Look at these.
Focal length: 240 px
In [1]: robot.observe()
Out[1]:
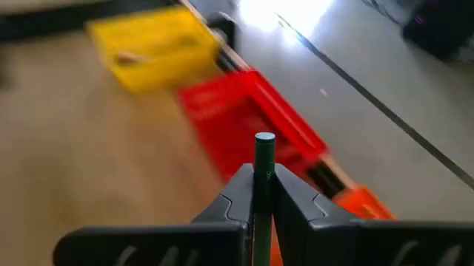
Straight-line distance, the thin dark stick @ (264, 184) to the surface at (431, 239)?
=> ~2.4 inches
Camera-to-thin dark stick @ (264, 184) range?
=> ~3.7 inches
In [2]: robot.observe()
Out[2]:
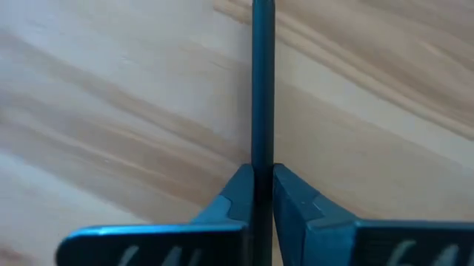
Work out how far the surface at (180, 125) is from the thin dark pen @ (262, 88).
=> ~1.8 inches
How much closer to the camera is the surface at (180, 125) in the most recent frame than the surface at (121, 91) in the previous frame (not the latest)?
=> 9.3 inches
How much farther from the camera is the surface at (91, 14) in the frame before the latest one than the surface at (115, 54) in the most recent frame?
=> 12.6 inches
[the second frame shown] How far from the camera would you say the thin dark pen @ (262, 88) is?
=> ~3.7 inches
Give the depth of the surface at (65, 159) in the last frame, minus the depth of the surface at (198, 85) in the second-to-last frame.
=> -6.8 inches
